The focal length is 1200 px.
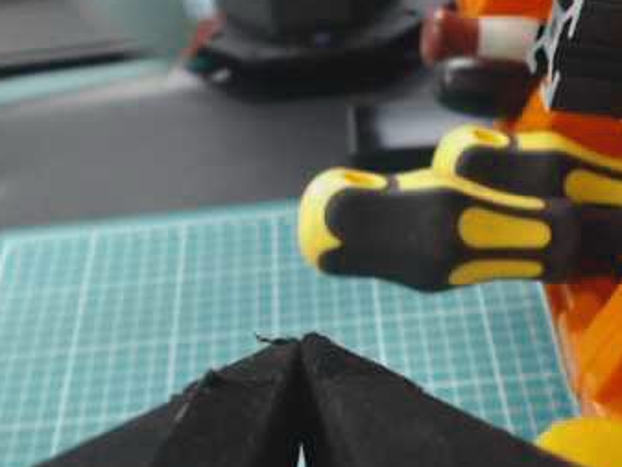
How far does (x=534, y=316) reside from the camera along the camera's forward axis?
0.541 m

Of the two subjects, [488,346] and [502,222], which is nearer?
[502,222]

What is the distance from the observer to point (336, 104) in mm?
699

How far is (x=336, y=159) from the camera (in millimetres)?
655

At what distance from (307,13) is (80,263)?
217mm

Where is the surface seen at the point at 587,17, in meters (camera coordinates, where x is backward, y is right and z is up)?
(-0.181, 0.041, 0.032)

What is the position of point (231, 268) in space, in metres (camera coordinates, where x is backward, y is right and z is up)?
(-0.587, -0.039, -0.017)

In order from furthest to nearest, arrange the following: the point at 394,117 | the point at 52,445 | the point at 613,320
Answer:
the point at 394,117, the point at 52,445, the point at 613,320

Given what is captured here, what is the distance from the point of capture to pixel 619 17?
18.1cm

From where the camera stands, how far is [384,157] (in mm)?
621

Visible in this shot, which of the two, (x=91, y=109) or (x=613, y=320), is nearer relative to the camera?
(x=613, y=320)

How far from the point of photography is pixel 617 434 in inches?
9.66

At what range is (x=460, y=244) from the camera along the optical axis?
29.9 centimetres

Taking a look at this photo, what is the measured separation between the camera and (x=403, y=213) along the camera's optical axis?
0.297 metres

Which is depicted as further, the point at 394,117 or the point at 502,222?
the point at 394,117

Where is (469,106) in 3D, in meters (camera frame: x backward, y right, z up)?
(-0.378, 0.049, 0.039)

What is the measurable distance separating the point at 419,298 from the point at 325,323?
0.046 metres

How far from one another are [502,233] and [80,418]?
27.1 cm

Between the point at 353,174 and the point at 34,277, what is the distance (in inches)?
13.07

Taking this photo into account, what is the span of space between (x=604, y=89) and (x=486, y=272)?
122 millimetres

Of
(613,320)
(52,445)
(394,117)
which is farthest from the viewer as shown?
(394,117)

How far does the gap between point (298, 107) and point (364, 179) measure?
1.324 feet

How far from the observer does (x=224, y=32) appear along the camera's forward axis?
0.740 m
